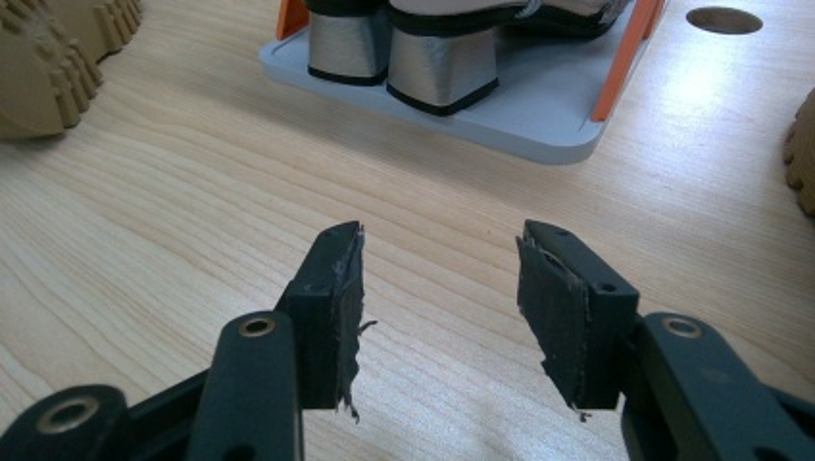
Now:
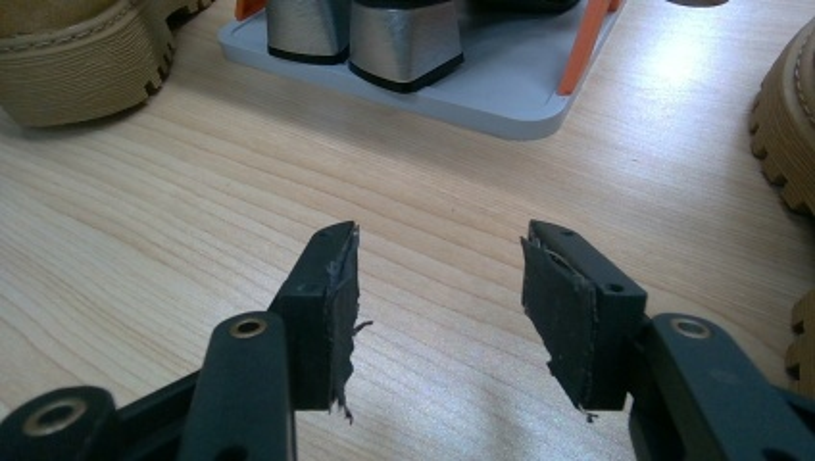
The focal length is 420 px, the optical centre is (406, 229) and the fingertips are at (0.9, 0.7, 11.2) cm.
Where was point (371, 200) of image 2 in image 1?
[409, 220]
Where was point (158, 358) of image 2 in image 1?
[181, 357]
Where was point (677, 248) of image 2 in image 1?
[712, 277]
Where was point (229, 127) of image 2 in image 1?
[271, 144]
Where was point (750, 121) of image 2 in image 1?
[785, 152]
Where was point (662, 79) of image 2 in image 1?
[694, 107]
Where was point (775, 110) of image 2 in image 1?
[812, 141]
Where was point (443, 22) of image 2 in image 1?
[481, 49]
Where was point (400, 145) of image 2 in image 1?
[437, 166]
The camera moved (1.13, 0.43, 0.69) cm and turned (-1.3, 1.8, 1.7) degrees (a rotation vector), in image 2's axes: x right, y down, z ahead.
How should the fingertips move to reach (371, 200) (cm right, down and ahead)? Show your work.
Same point in image 1: (409, 220)
Lens distortion: small
Without the rotation = (409, 220) rotated by (1.3, -1.8, -1.7) degrees = (395, 211)
Disparity in x = 395 − 371 = 24 px
Pixels from centre = 395 − 406 = -11 px
Depth = (focal length × move right − pixels from centre × move ahead) / disparity = (420 × 1.13 − (-11) × 0.69) / 24 = (474.6 − (-7.59)) / 24 = 482.19 / 24 = 20.1 cm
Right of the camera = (x − centre x) × depth / focal length = (371 − 406) × 20.1 / 420 = -1.7 cm
Down from the camera = (y − centre y) × depth / focal length = (200 − 229) × 20.1 / 420 = -1.4 cm
From the fingertips = (right, down, depth) − fingertips = (-1.7, -1.4, 20.1) − (0.9, 0.7, 11.2) = (-2.6, -2.1, 8.9) cm
Is that point where the fingertips would close? no
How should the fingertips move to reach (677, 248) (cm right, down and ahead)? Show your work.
Same point in image 1: (712, 277)
Lens distortion: small
Without the rotation = (712, 277) rotated by (1.3, -1.8, -1.7) degrees = (693, 258)
Disparity in x = 693 − 677 = 16 px
Pixels from centre = 693 − 406 = 287 px
Depth = (focal length × move right − pixels from centre × move ahead) / disparity = (420 × 1.13 − 287 × 0.69) / 16 = (474.6 − 198.03) / 16 = 276.57 / 16 = 17.3 cm
Right of the camera = (x − centre x) × depth / focal length = (677 − 406) × 17.3 / 420 = 11.2 cm
Down from the camera = (y − centre y) × depth / focal length = (248 − 229) × 17.3 / 420 = 0.8 cm
From the fingertips = (right, down, depth) − fingertips = (11.2, 0.8, 17.3) − (0.9, 0.7, 11.2) = (10.3, 0.1, 6.1) cm
Is that point where the fingertips would close? no
